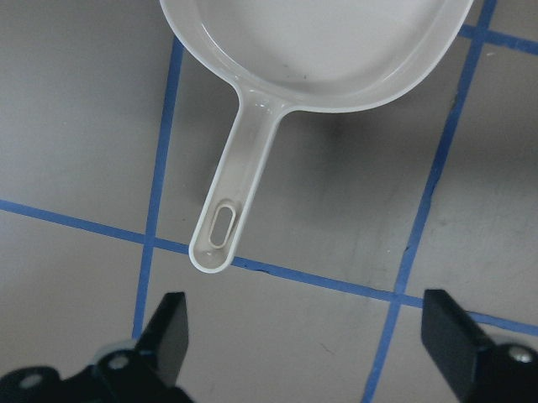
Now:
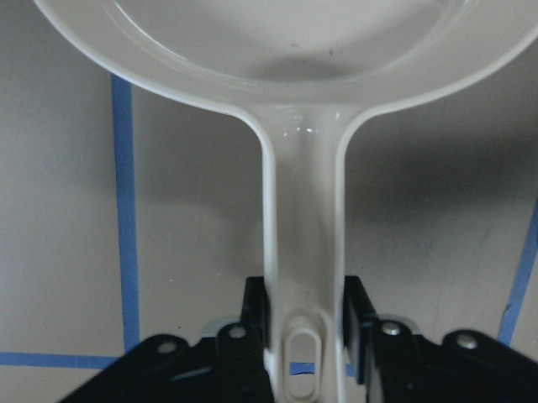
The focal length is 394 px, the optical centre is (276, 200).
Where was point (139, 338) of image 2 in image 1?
[157, 223]
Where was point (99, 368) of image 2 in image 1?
[126, 239]
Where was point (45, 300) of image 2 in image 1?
[104, 186]
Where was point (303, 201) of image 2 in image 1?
[261, 127]
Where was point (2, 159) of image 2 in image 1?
[99, 92]
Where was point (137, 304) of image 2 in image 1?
[160, 198]
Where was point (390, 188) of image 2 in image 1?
[329, 147]
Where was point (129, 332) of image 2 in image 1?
[150, 217]
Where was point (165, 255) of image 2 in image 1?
[183, 168]
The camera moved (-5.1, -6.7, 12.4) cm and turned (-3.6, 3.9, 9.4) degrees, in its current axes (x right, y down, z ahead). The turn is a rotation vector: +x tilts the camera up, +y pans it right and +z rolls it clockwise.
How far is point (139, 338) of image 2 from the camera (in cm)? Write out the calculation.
In image 1: (157, 223)
Lens distortion: small
Corrected for the turn = (157, 223) rotated by (3.6, -3.9, -9.4) degrees = (131, 220)
Parallax in y = 220 - 338 = -118 px
Pixels from centre = 220 - 200 = 20 px
Depth = (focal length · move down - pixels from centre · move ahead) / parallax = (394 · (-6.7) - 20 · 12.4) / (-118) = (-2639.8 - 248) / (-118) = -2887.8 / (-118) = 24.5 cm
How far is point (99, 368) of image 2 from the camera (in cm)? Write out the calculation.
In image 1: (126, 239)
Lens distortion: small
Corrected for the turn = (126, 239) rotated by (3.6, -3.9, -9.4) degrees = (102, 242)
Parallax in y = 242 - 368 = -126 px
Pixels from centre = 242 - 200 = 42 px
Depth = (focal length · move down - pixels from centre · move ahead) / parallax = (394 · (-6.7) - 42 · 12.4) / (-126) = (-2639.8 - 520.8) / (-126) = -3160.6 / (-126) = 25.1 cm
